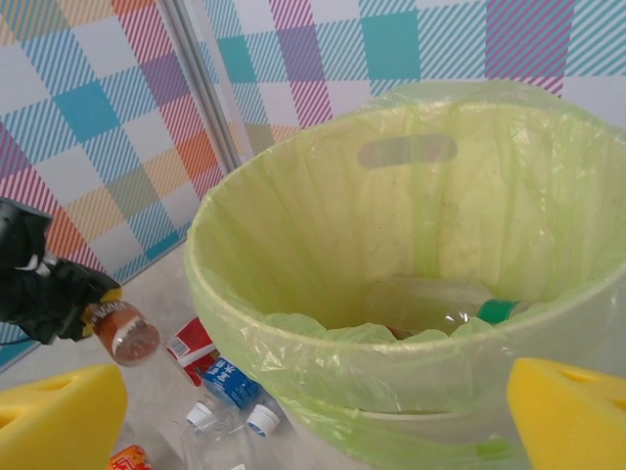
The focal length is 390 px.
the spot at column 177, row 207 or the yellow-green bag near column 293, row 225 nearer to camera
the yellow-green bag near column 293, row 225

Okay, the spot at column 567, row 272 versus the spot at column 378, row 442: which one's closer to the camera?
the spot at column 378, row 442

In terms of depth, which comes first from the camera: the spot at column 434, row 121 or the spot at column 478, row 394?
the spot at column 478, row 394

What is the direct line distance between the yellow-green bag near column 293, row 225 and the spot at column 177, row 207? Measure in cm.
around 61.1 centimeters

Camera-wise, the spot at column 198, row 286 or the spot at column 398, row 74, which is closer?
the spot at column 198, row 286

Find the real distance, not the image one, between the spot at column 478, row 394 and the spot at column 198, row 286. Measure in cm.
around 13.7 centimeters

